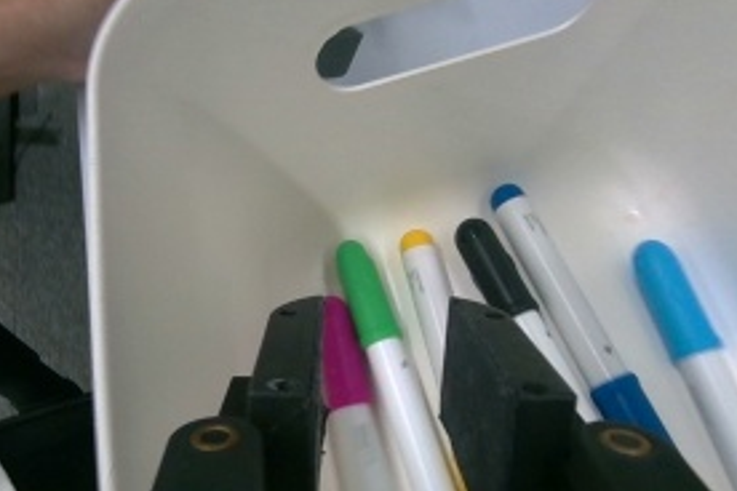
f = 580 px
### If I push the light blue-capped marker at (x=684, y=313) from its left side, will it move toward the centre or away from the centre of the photo?
a) away from the centre b) toward the centre
a)

### Which direction, right or left, must x grow across the image so that the light blue-capped marker at (x=684, y=313) gets a smaller x than the black-capped marker at (x=489, y=284)?
a) right b) left
b)

